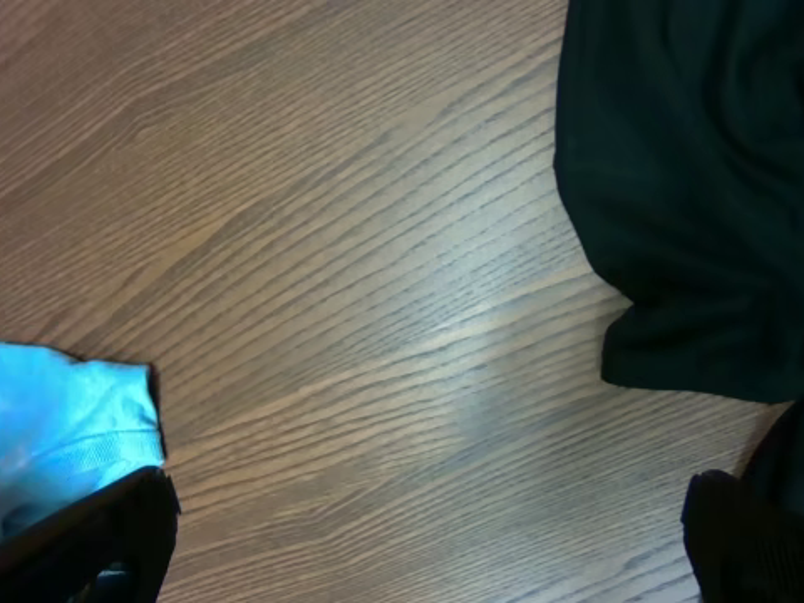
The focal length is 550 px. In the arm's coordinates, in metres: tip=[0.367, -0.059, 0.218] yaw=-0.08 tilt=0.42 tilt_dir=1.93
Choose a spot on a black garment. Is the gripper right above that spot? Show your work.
Black garment: pixel (762, 133)
Going straight down, the gripper lands at: (503, 340)
Error right in the image: about 0.129 m
Error up in the image: about 0.112 m
Image right, in the arm's axes = (cos(yaw), sin(yaw)) = (cos(-0.08), sin(-0.08)) = (0.997, -0.080)
Image up, in the arm's axes = (-sin(yaw), cos(yaw)) = (0.080, 0.997)
Move = error right * image right + error up * image up = 0.129 * (0.997, -0.080) + 0.112 * (0.080, 0.997) = (0.138, 0.101) m
Target = tip + move = (0.367, -0.059) + (0.138, 0.101) = (0.505, 0.042) m
Length of the move = sqrt(0.138^2 + 0.101^2) = 0.171 m
Lined up (within 0.02 m)? 0.171 >= 0.02, so no
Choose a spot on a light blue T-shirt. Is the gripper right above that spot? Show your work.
Light blue T-shirt: pixel (29, 424)
Going straight down, the gripper lands at: (503, 340)
Error right in the image: about -0.336 m
Error up in the image: about -0.072 m
Image right, in the arm's axes = (cos(yaw), sin(yaw)) = (cos(-0.08), sin(-0.08)) = (0.997, -0.080)
Image up, in the arm's axes = (-sin(yaw), cos(yaw)) = (0.080, 0.997)
Move = error right * image right + error up * image up = -0.336 * (0.997, -0.080) + (-0.072) * (0.080, 0.997) = (-0.341, -0.045) m
Target = tip + move = (0.367, -0.059) + (-0.341, -0.045) = (0.026, -0.104) m
Length of the move = sqrt((-0.341)^2 + (-0.045)^2) = 0.344 m
Lined up (within 0.02 m)? 0.344 >= 0.02, so no
